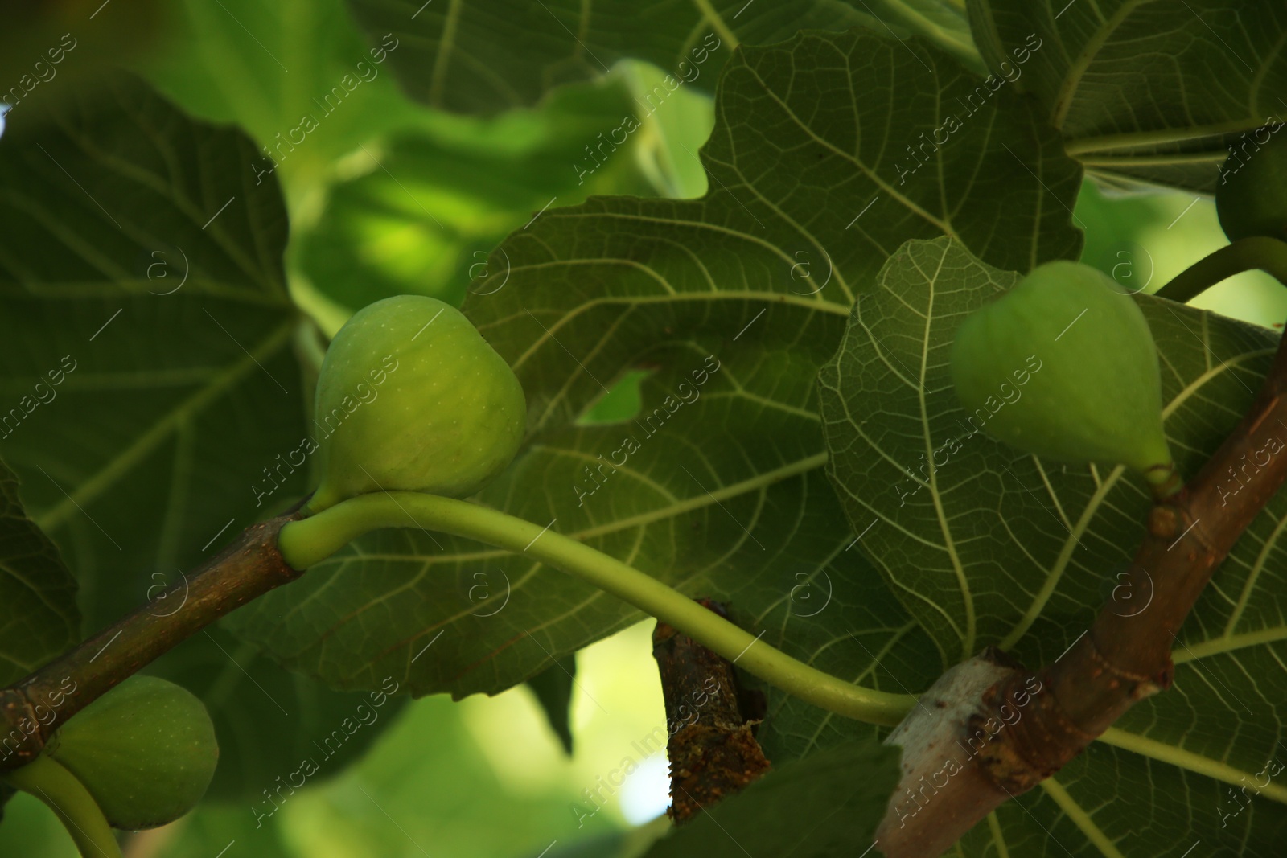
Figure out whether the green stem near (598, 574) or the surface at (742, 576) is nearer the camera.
green stem near (598, 574)
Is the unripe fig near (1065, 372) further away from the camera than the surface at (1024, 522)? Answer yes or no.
No.
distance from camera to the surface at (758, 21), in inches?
15.3
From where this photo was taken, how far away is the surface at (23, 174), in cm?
37.0
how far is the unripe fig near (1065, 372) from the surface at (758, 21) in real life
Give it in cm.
17.5
